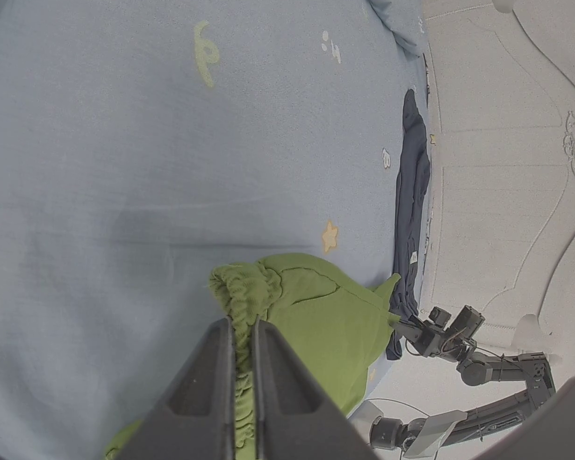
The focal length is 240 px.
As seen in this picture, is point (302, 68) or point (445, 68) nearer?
point (302, 68)

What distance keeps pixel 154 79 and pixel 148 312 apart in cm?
14.5

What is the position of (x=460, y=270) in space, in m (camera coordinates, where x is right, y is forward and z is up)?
(0.628, 0.806, -0.161)

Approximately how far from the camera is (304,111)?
8.99 inches

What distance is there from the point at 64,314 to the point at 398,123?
60.2 centimetres

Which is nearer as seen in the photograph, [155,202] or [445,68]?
[155,202]

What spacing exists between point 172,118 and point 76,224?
8.4 centimetres

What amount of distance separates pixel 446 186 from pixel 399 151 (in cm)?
48.7

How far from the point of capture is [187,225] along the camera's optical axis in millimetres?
147

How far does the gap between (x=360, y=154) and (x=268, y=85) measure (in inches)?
7.63

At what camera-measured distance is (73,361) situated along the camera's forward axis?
0.10 m

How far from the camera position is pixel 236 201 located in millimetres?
176

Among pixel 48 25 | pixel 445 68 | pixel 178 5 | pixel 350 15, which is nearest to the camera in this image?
pixel 48 25

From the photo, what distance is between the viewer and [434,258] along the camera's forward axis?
86.5 centimetres

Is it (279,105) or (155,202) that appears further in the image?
(279,105)

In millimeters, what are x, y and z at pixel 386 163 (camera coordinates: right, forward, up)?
(187, 431, 117)

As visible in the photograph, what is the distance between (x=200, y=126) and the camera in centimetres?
14.4

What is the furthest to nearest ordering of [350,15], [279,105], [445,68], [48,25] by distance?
[445,68], [350,15], [279,105], [48,25]

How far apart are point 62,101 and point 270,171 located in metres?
0.16

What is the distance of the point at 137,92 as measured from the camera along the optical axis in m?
0.11

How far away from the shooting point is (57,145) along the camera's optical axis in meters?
0.08

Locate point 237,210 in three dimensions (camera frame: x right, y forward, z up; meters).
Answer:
(-0.037, 0.178, 0.015)

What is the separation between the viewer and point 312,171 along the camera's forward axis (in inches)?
9.73
